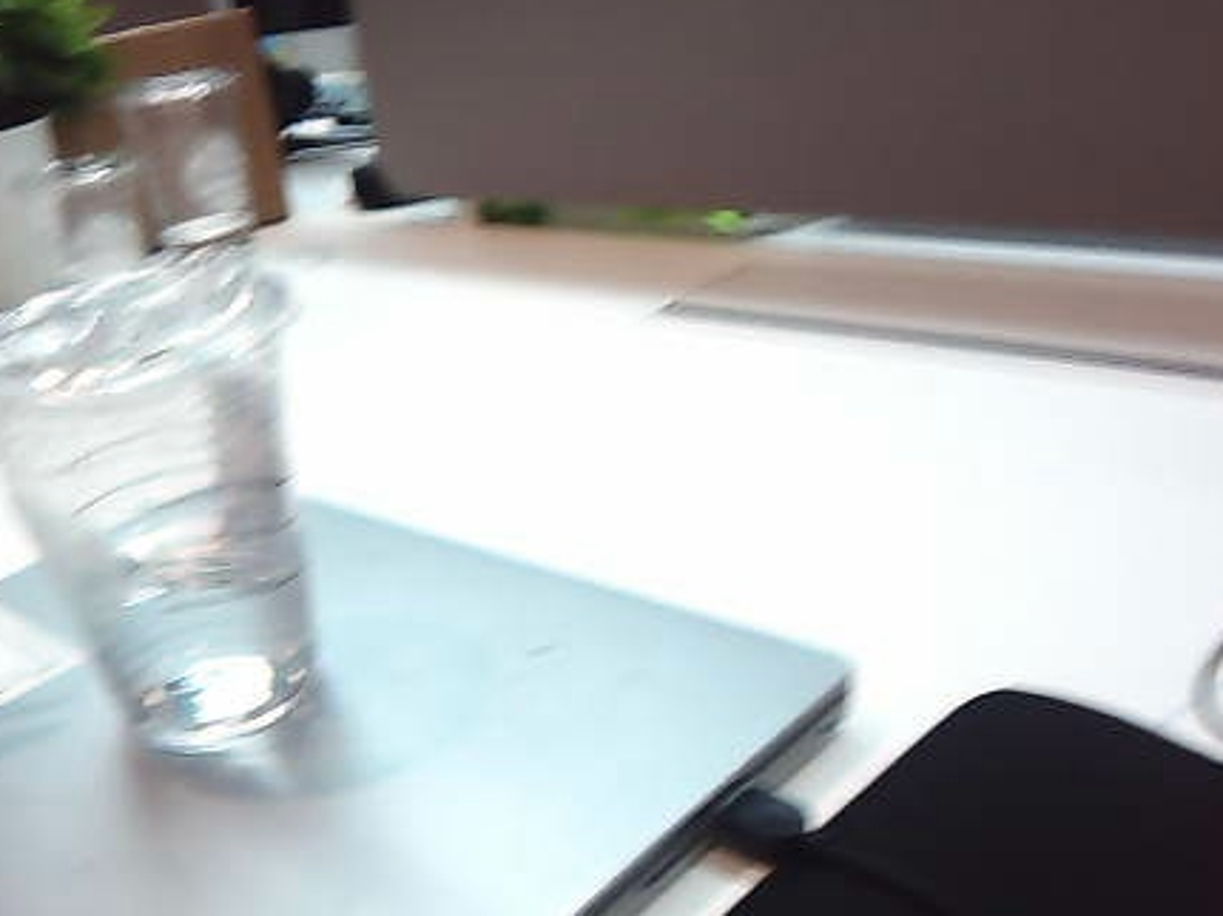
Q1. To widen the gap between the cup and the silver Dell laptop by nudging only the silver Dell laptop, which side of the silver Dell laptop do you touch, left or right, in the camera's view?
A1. Left.

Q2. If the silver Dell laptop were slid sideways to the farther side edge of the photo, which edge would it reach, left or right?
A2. Right.

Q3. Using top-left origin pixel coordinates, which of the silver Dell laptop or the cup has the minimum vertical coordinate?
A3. The cup.

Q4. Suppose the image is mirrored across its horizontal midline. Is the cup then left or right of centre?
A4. Left.

